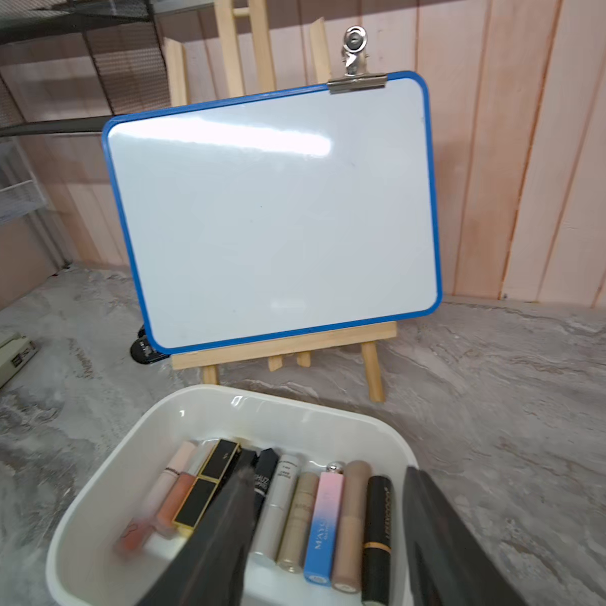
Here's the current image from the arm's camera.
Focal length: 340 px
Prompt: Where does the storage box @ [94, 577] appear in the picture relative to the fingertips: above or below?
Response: below

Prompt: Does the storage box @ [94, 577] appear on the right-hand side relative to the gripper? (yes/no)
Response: no

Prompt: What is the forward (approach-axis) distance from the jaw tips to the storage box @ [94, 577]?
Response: 6.4 cm

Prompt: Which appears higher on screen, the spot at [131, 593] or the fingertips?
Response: the fingertips

